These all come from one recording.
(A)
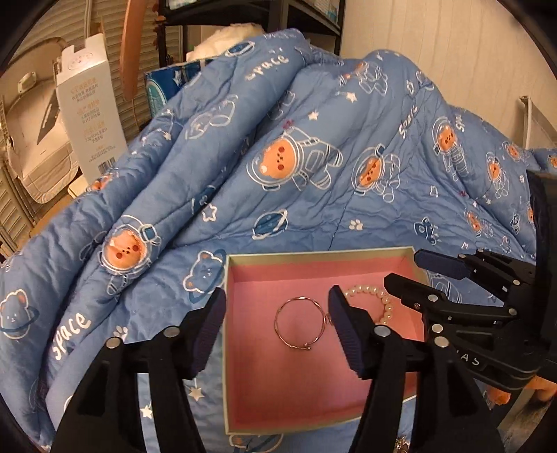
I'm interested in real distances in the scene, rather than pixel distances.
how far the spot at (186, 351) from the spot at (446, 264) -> 19.6 centimetres
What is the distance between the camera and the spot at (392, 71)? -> 22.5 centimetres
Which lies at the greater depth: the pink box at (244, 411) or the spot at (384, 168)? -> the spot at (384, 168)
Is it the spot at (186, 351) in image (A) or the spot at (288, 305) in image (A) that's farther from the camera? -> the spot at (288, 305) in image (A)
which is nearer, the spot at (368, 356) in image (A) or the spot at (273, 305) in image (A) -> the spot at (368, 356) in image (A)
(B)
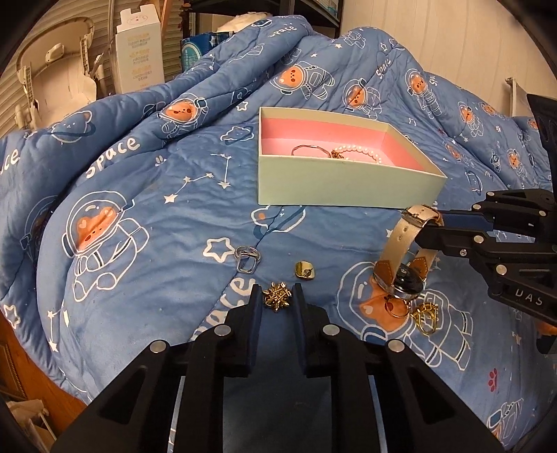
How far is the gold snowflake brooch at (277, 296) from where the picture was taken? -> 12.4 centimetres
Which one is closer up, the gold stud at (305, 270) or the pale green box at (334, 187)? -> the gold stud
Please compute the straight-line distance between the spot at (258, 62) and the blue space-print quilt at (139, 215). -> 31.4 centimetres
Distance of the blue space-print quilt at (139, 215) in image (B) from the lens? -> 15.1 centimetres
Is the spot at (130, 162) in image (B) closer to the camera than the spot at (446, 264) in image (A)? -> no
